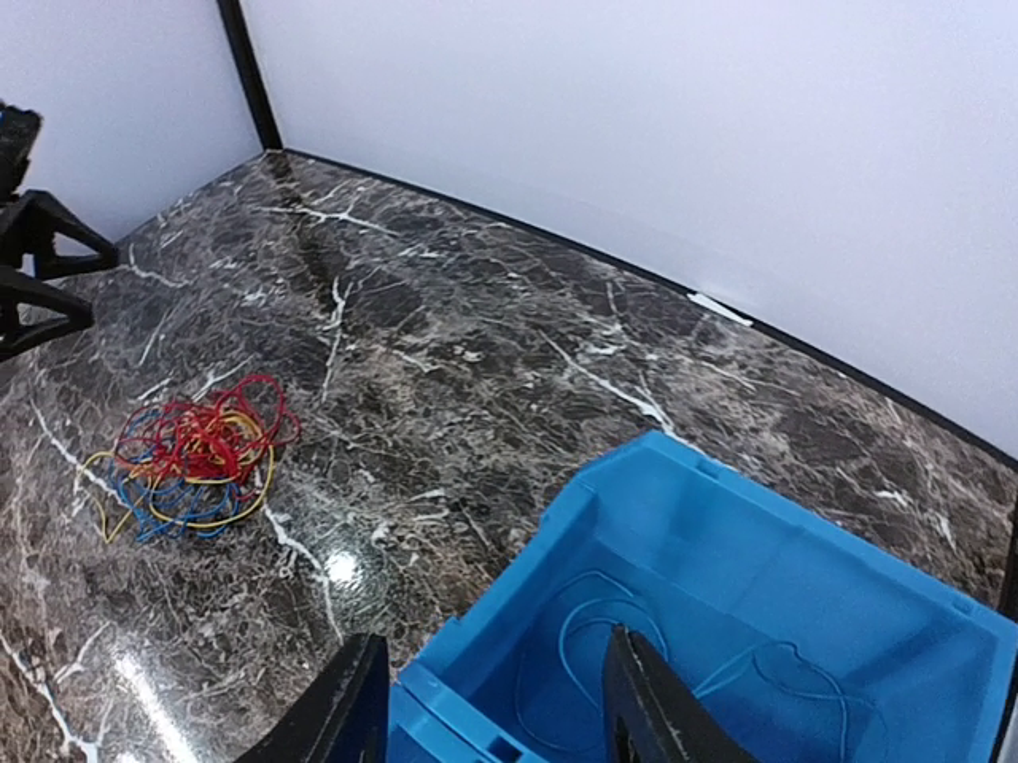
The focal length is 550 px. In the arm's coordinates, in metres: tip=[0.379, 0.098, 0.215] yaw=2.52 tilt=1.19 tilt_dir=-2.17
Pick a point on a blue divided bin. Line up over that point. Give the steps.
Blue divided bin: pixel (821, 647)
Spot straight below the gripper: (523, 746)
Error right in the image ≈ 0.160 m
Error up in the image ≈ 0.027 m
Image right, in the arm's axes = (cos(yaw), sin(yaw)) = (cos(2.52), sin(2.52)) = (-0.813, 0.582)
Image up, in the arm's axes = (-sin(yaw), cos(yaw)) = (-0.582, -0.813)
Move = error right × image right + error up × image up = 0.160 × (-0.813, 0.582) + 0.027 × (-0.582, -0.813) = (-0.146, 0.071) m
New position = tip + move = (0.379, 0.098) + (-0.146, 0.071) = (0.233, 0.169) m
Length of the move = √((-0.146)² + 0.071²) = 0.162 m
Lined up to begin with (within 0.02 m)? 0.162 ≥ 0.02, so no
